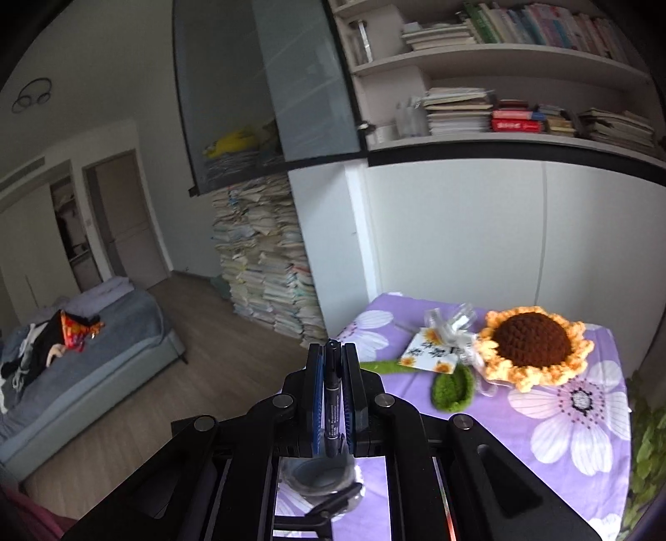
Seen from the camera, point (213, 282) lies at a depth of 79 inches.
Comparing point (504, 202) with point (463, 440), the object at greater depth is point (504, 202).
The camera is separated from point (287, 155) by 20 inches.
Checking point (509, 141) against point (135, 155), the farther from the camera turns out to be point (135, 155).
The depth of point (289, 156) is 20 inches.
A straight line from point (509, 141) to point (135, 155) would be 166 inches long.
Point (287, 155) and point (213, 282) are 70 inches apart.
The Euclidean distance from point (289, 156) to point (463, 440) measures 23 inches.
